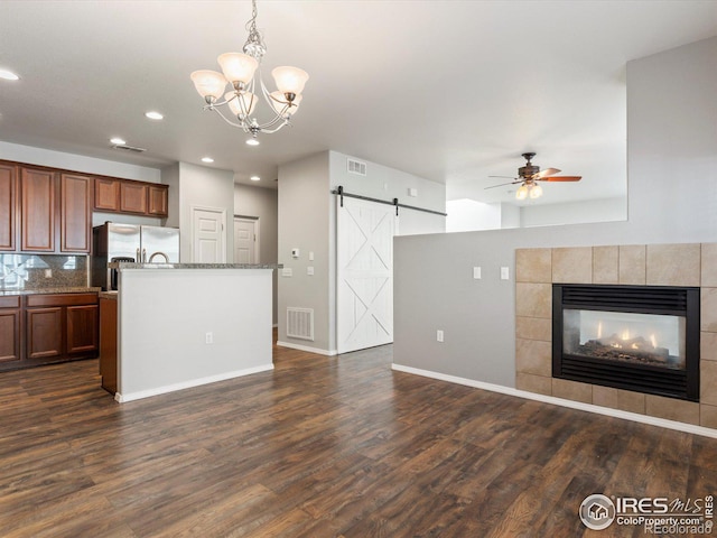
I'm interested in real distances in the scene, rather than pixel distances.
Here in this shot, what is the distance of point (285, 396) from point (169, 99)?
3.04 metres

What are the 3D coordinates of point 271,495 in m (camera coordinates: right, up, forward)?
(-0.46, -1.20, 2.15)

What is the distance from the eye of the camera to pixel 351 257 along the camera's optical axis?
233 inches

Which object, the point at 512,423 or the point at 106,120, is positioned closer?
the point at 512,423

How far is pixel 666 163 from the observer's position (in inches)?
121

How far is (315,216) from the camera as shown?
579cm

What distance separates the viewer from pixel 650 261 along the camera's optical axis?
3.12 m

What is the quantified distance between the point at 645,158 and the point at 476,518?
2915mm

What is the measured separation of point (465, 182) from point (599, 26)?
16.9ft

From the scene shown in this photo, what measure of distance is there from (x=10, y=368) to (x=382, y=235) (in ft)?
16.8

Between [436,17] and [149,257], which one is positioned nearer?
[436,17]

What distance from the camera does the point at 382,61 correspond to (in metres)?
3.20

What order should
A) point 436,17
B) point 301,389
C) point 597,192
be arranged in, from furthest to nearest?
point 597,192 → point 301,389 → point 436,17

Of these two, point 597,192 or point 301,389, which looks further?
point 597,192

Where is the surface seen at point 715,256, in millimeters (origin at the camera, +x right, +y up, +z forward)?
(2527, 91, 2863)

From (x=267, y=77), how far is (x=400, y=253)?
236 cm

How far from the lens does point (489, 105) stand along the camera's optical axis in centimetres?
412

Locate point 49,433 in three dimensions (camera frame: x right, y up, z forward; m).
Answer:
(-2.26, -1.20, 2.96)

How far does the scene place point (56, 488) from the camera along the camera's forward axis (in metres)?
2.23

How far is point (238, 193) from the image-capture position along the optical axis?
7.75 metres

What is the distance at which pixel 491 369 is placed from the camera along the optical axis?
4016 mm

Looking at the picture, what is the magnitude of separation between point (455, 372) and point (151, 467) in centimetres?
293

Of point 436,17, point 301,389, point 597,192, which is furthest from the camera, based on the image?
point 597,192
